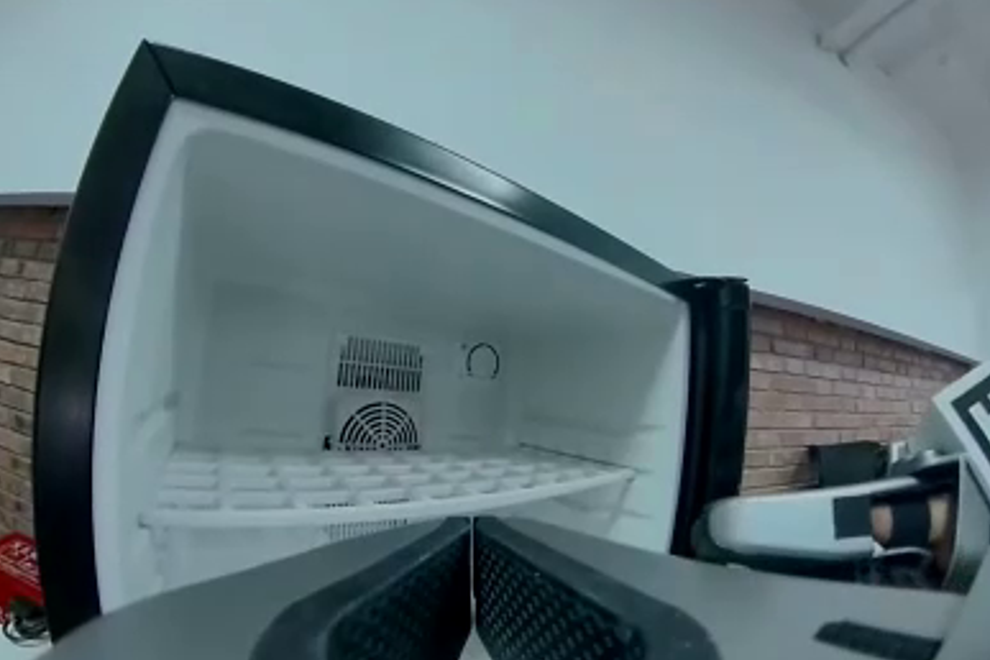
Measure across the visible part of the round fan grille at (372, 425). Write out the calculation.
Real size ≈ 7.5 cm
Edges: (341, 425), (418, 425)
Apparent size = 418 - 341 = 77 px
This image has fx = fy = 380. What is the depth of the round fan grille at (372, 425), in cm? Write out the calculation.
Depth = focal length · real size / apparent size = 380 · 7.5 / 77 = 37.0 cm
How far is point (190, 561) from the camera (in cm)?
25.2
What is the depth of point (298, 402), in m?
0.317
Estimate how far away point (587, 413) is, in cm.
37.2
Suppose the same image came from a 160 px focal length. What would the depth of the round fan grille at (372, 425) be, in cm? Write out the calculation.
Depth = focal length · real size / apparent size = 160 · 7.5 / 77 = 15.6 cm
